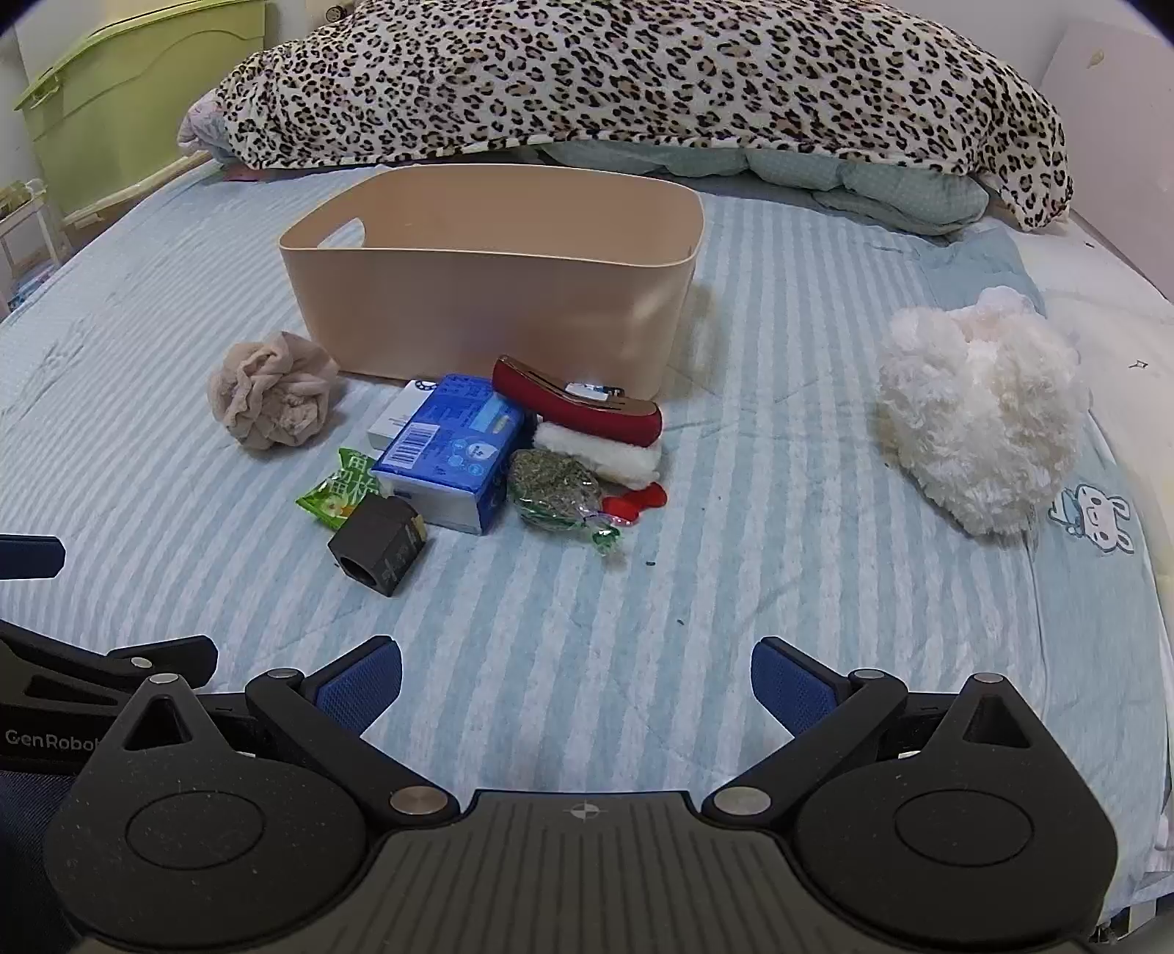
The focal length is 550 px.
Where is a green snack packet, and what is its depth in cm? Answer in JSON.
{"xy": [334, 495], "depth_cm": 30.3}
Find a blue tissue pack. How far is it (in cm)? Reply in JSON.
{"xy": [456, 448], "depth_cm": 29.6}
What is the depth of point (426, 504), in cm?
29.5
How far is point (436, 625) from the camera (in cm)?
27.1
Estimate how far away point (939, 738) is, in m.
0.063
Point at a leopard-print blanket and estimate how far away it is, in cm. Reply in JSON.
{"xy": [646, 80], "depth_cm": 55.6}
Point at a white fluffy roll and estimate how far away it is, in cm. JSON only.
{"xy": [599, 456], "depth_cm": 30.2}
